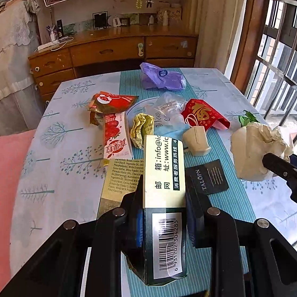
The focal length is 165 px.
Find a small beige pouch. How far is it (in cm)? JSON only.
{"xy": [196, 141], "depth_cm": 32.3}
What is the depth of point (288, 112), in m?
0.633
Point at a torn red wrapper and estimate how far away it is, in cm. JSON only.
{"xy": [110, 103], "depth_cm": 37.9}
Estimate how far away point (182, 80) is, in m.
0.474
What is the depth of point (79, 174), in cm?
29.2
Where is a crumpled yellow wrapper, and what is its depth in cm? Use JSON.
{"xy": [141, 127], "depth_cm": 33.3}
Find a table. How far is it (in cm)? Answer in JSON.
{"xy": [72, 179], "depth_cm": 28.3}
